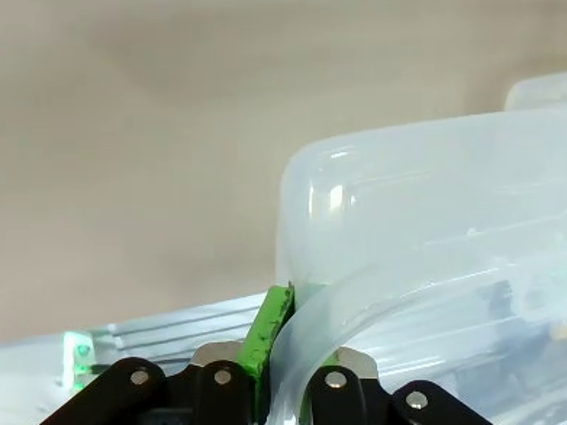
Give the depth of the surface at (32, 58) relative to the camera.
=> approx. 297 millimeters
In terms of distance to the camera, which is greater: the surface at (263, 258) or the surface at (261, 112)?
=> the surface at (263, 258)
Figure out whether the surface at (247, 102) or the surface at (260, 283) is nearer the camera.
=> the surface at (247, 102)
